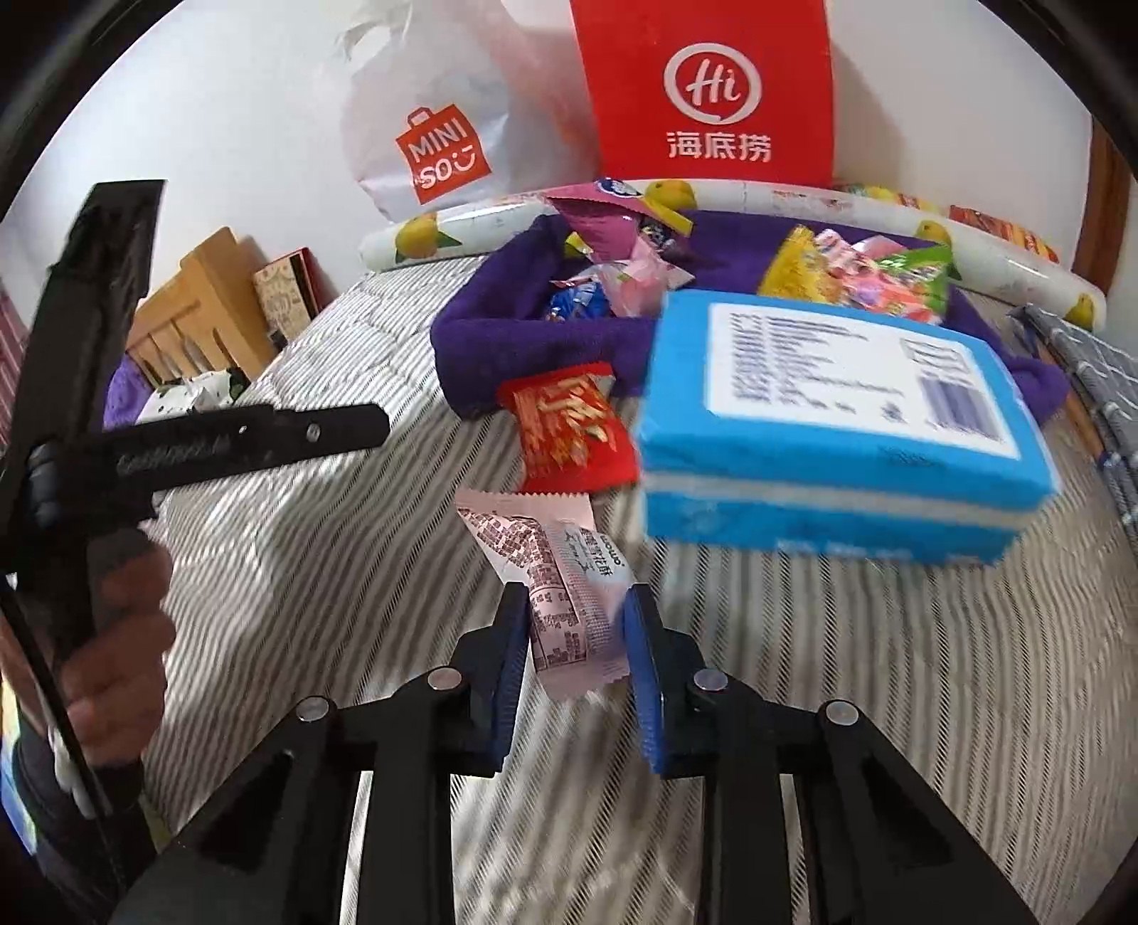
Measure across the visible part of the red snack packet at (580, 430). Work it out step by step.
Actual span: about 4.2 cm
Edges: (520, 445), (622, 421)
Span in pixels = sqrt((622 - 520)^2 + (445 - 421)^2) = 105 px
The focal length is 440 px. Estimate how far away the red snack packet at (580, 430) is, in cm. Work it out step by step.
Depth = focal length * actual span / span in pixels = 440 * 4.2 / 105 = 17.6 cm
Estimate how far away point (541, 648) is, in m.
0.109
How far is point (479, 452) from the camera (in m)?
0.207
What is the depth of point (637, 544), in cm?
16.1
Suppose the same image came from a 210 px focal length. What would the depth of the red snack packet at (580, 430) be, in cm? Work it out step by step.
Depth = focal length * actual span / span in pixels = 210 * 4.2 / 105 = 8.4 cm
